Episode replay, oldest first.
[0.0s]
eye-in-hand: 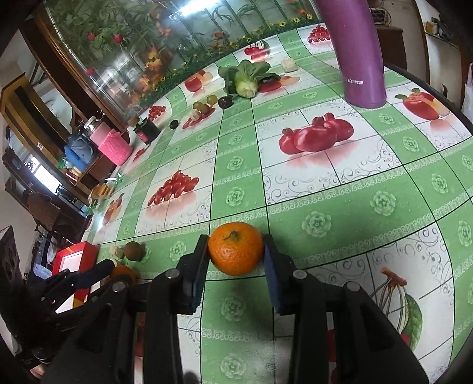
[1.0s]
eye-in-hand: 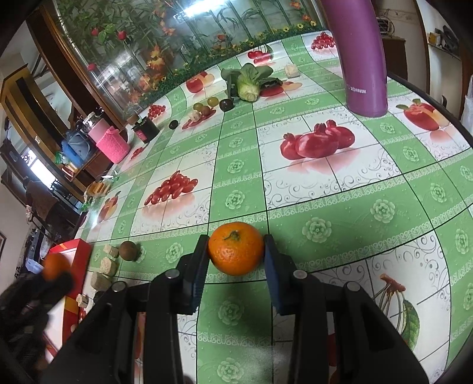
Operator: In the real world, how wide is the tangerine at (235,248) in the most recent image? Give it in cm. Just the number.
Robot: 3.3
